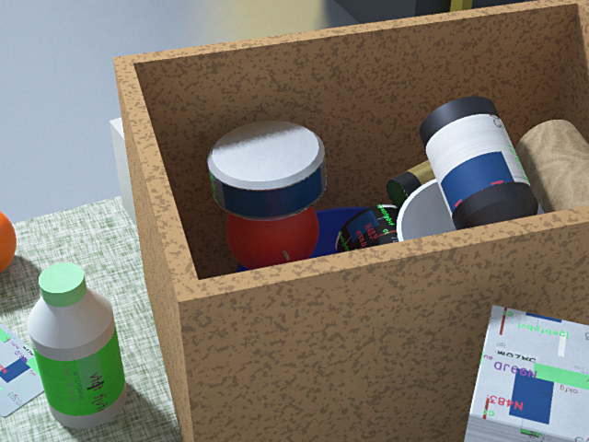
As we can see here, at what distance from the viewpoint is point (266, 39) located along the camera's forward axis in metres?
0.655

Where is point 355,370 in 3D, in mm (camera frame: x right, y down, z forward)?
(36, 87, 512)

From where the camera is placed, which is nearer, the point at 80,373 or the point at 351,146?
the point at 80,373

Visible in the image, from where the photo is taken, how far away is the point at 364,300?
47.8cm

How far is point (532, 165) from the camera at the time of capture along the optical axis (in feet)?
1.943

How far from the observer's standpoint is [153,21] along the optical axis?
2.645 meters

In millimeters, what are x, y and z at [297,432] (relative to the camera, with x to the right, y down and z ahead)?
(2, 128, 533)

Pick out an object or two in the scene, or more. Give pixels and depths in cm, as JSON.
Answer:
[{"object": "bottle", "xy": [476, 164], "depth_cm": 55.9}]

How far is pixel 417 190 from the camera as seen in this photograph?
62.9cm

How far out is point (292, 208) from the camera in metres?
0.618

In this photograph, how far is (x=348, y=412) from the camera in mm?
535

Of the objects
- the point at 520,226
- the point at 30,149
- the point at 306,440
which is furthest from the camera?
the point at 30,149

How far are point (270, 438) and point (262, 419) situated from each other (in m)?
0.020

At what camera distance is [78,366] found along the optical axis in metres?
0.608

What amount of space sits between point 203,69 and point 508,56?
0.826ft

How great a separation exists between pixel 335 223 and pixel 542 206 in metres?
0.197

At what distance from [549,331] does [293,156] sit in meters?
0.233

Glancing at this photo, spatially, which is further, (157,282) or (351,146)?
(351,146)
